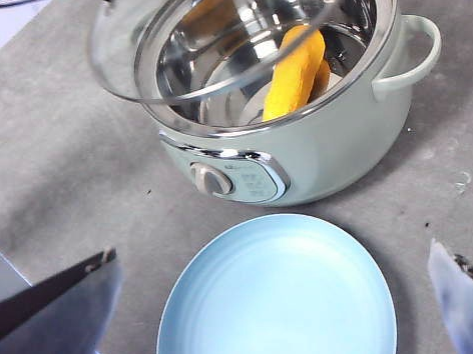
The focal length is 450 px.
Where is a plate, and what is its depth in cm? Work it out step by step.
Position in the image: (277, 319)
Opposite edges: (162, 314), (395, 314)
Span in pixels = 395 - 162 = 233 px
Actual span ≈ 20.0 cm
Depth = focal length · actual span / span in pixels = 450 · 20.0 / 233 = 38.6 cm
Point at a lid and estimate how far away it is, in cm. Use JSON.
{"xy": [152, 35], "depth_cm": 43.4}
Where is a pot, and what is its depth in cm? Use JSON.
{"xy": [312, 135], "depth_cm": 34.0}
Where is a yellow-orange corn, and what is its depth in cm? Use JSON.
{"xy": [292, 75], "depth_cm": 41.6}
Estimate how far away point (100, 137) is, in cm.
58.6
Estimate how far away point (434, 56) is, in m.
0.328
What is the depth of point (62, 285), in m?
0.102
